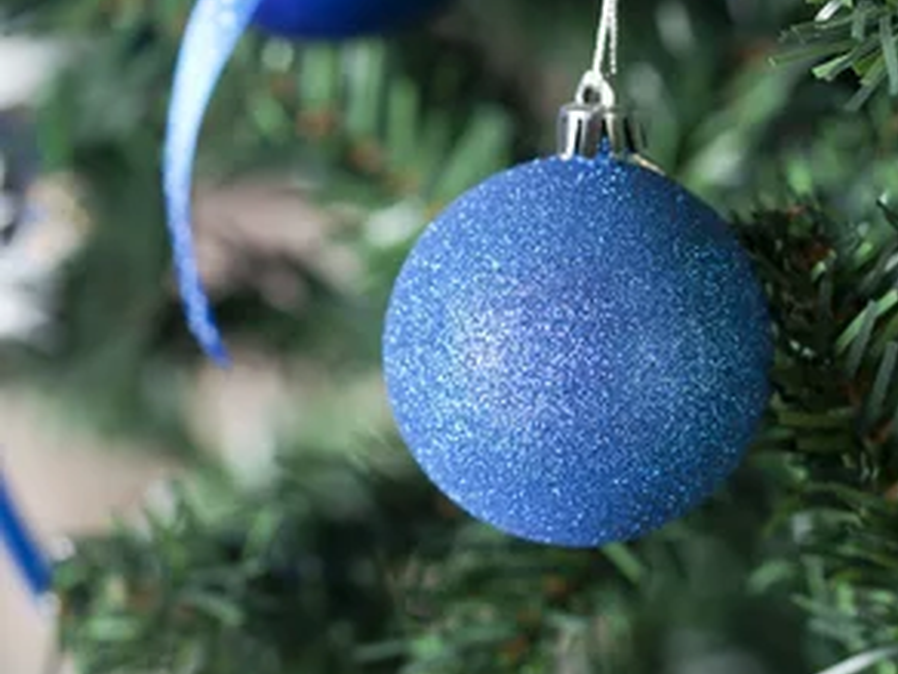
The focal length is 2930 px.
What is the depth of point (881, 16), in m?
0.435
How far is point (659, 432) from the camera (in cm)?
44.7
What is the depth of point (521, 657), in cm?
55.7
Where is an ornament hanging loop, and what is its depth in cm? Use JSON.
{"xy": [598, 81], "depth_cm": 47.5}
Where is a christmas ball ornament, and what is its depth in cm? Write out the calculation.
Location: (579, 343)
Opposite edges: (558, 543), (604, 106)
Span in pixels = √((604 − 558)² + (543 − 106)²) = 439 px
True span ≈ 6.7 cm
Depth = focal length × true span ÷ span in pixels = 2930 × 6.7 ÷ 439 = 44.7 cm
